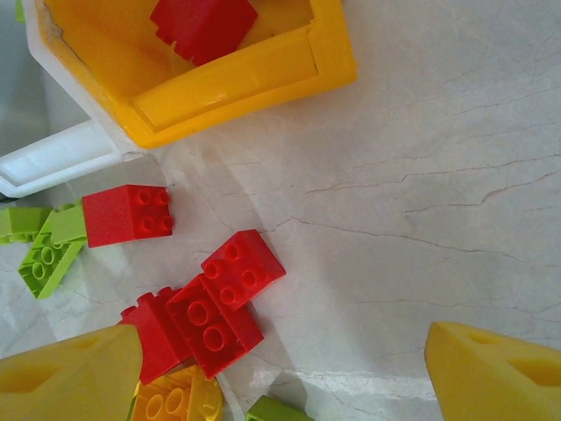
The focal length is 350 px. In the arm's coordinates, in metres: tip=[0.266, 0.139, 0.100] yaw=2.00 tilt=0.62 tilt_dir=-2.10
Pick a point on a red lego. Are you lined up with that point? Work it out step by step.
Red lego: at (207, 30)
Going straight down, the gripper lands at: (348, 284)
Error right in the image: about -0.061 m
Error up in the image: about 0.129 m
Image right, in the arm's axes = (cos(yaw), sin(yaw)) = (cos(2.00), sin(2.00)) = (-0.416, 0.909)
Image up, in the arm's axes = (-sin(yaw), cos(yaw)) = (-0.909, -0.416)
Move = error right * image right + error up * image up = -0.061 * (-0.416, 0.909) + 0.129 * (-0.909, -0.416) = (-0.092, -0.109) m
Goal = tip + move = (0.266, 0.139) + (-0.092, -0.109) = (0.174, 0.030) m
Distance to move = sqrt((-0.092)^2 + (-0.109)^2) = 0.143 m
Lined up (within 0.02 m)? 0.143 >= 0.02, so no
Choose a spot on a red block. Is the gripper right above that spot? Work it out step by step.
Red block: at (127, 212)
Going straight down, the gripper lands at: (348, 284)
Error right in the image: about -0.116 m
Error up in the image: about 0.039 m
Image right, in the arm's axes = (cos(yaw), sin(yaw)) = (cos(2.00), sin(2.00)) = (-0.416, 0.909)
Image up, in the arm's axes = (-sin(yaw), cos(yaw)) = (-0.909, -0.416)
Move = error right * image right + error up * image up = -0.116 * (-0.416, 0.909) + 0.039 * (-0.909, -0.416) = (0.013, -0.122) m
Goal = tip + move = (0.266, 0.139) + (0.013, -0.122) = (0.279, 0.017) m
Distance to move = sqrt(0.013^2 + (-0.122)^2) = 0.123 m
Lined up (within 0.02 m)? 0.123 >= 0.02, so no
